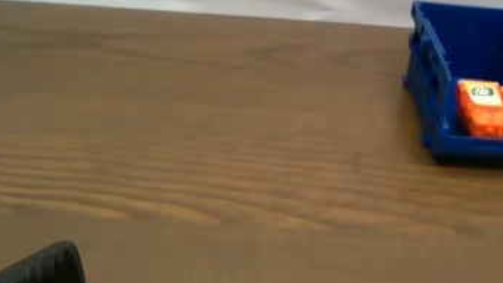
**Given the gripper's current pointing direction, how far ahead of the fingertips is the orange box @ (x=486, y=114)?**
26.9 centimeters

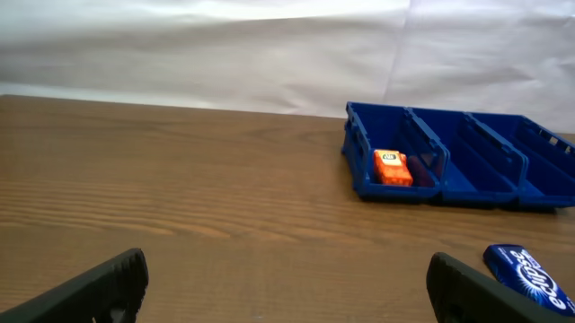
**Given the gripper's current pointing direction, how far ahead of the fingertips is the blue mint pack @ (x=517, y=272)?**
14.3 centimeters

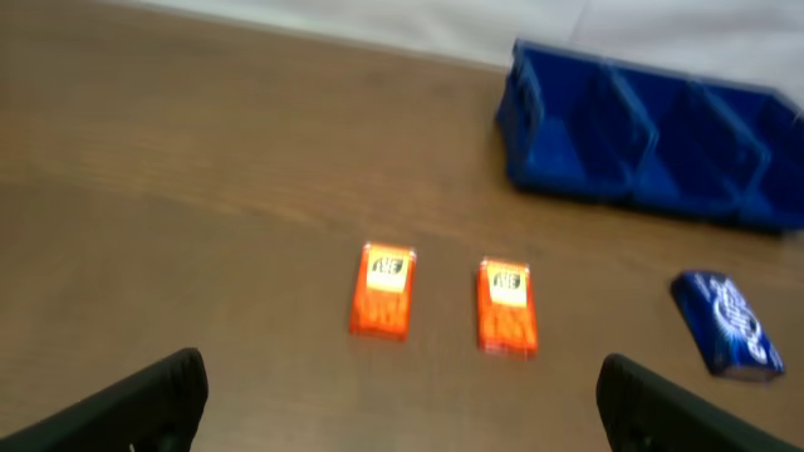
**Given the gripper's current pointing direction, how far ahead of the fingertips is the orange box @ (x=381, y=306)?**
14.2 centimeters

